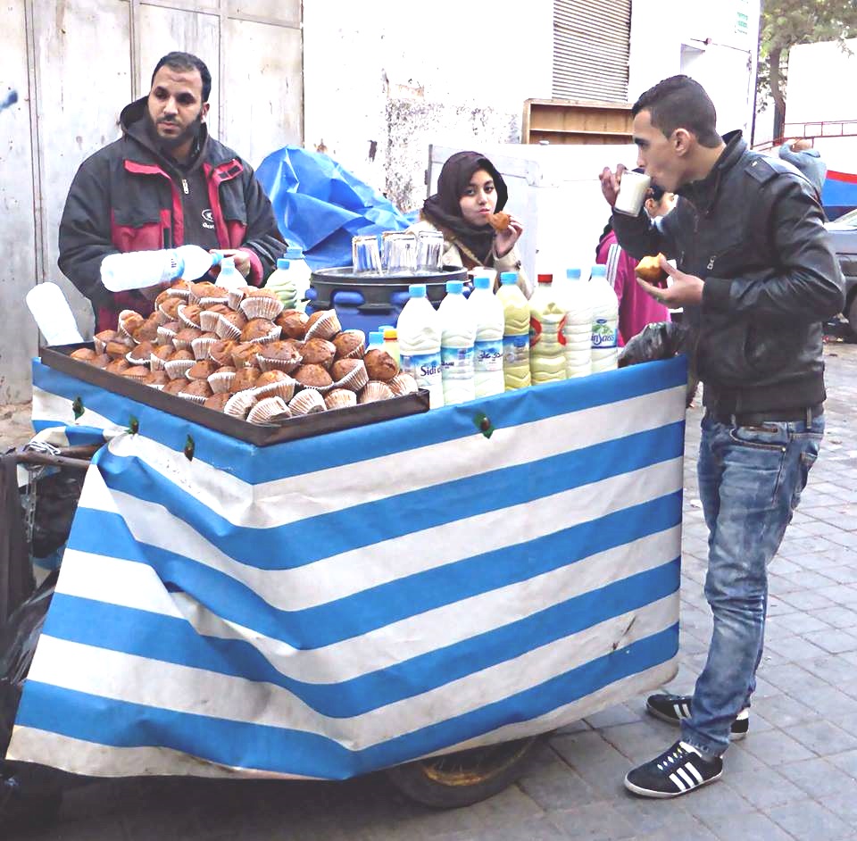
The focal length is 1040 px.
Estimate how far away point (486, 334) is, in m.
2.90
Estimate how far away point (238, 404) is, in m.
2.41
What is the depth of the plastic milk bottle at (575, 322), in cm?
307.6
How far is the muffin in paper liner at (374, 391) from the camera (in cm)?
258.0
